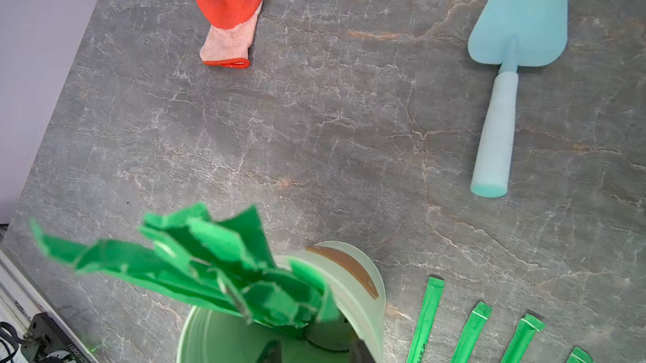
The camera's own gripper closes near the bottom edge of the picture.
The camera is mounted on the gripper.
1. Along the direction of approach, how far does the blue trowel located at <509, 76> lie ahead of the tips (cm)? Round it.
Around 18 centimetres
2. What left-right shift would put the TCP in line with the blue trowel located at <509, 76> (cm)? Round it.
Right 17 centimetres
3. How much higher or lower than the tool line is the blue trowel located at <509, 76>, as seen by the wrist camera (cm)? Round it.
Up 9 centimetres
